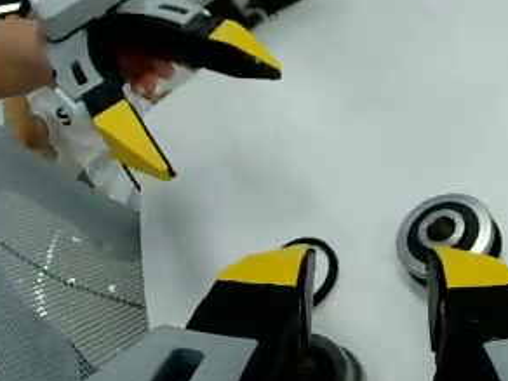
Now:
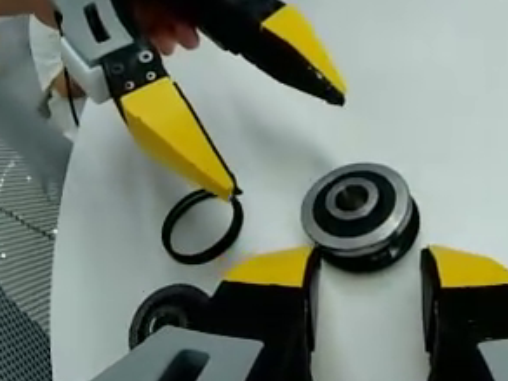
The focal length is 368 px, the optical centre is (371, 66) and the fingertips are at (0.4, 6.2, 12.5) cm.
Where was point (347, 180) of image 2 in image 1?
[434, 212]
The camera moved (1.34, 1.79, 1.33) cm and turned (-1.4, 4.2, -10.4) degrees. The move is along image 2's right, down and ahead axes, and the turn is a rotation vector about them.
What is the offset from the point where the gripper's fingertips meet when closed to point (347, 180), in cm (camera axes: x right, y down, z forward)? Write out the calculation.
In image 1: (434, 212)
Lens distortion: too large to triangulate
Depth ≈ 13.7 cm
Right of the camera ≈ -0.9 cm
Down from the camera ≈ 4.4 cm
Offset = (right, down, depth) - fingertips = (-0.9, 4.4, 13.7) - (0.4, 6.2, 12.5) = (-1.3, -1.8, 1.2) cm
If I closed now, would that point be between the fingertips? no
